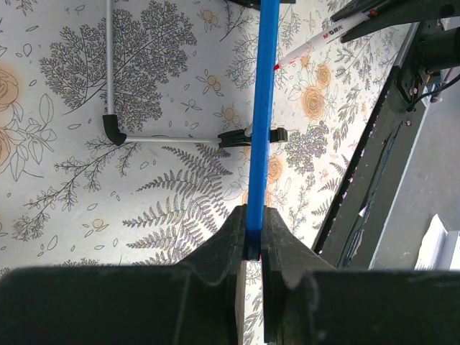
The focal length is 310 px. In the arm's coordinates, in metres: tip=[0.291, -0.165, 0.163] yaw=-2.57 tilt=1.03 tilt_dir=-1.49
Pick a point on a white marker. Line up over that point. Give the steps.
White marker: at (344, 25)
Spot straight below the gripper: (151, 195)
Gap right in the image ≈ 0.098 m
Gap up in the image ≈ 0.130 m
Image right, in the arm's axes = (cos(yaw), sin(yaw)) = (cos(-2.57), sin(-2.57)) = (-0.841, -0.541)
Image up, in the arm's axes = (-sin(yaw), cos(yaw)) = (0.541, -0.841)
Move = gap right × image right + gap up × image up = 0.098 × (-0.841, -0.541) + 0.130 × (0.541, -0.841) = (-0.012, -0.162) m
Target = tip + move = (0.291, -0.165) + (-0.012, -0.162) = (0.279, -0.327) m
Distance to move = √((-0.012)² + (-0.162)²) = 0.162 m
Already lined up (within 0.02 m)? 0.162 ≥ 0.02, so no
